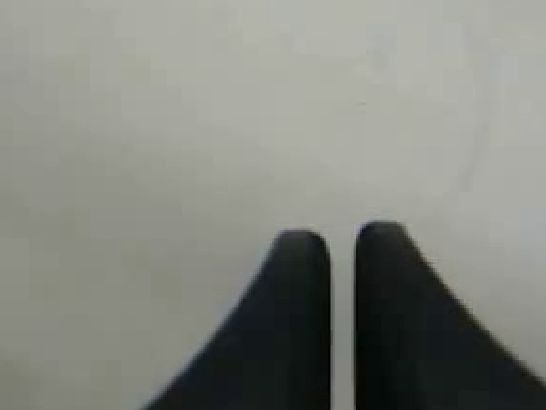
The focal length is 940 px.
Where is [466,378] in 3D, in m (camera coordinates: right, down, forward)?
(0.016, 0.014, 0.081)

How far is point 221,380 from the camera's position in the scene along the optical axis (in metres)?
0.082

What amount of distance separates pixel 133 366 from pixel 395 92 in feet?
0.351

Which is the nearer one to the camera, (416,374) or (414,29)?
(416,374)

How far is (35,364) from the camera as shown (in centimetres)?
28.4

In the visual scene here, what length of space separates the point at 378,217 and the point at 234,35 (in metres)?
0.067

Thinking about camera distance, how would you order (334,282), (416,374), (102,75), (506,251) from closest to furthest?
1. (416,374)
2. (334,282)
3. (506,251)
4. (102,75)

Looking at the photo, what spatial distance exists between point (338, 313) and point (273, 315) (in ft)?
0.099

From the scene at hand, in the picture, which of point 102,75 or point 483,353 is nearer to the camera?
point 483,353

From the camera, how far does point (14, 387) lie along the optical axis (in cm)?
28.6

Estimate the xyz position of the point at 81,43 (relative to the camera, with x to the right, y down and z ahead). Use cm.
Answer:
(-5.7, -4.8, 28.1)

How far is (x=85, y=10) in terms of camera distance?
280 mm

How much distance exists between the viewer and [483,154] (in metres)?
0.255

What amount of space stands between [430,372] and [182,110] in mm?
200

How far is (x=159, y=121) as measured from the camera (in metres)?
0.275

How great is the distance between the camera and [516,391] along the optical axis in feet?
0.259

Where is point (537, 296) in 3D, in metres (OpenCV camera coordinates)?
(0.070, 0.024, 0.253)

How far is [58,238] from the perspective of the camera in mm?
283

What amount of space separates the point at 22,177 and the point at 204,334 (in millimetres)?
72

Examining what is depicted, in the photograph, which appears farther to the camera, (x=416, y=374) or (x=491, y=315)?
(x=491, y=315)

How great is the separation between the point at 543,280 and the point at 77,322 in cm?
13.1

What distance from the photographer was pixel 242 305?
0.095 metres

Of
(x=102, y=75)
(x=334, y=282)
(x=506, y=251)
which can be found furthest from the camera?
(x=102, y=75)
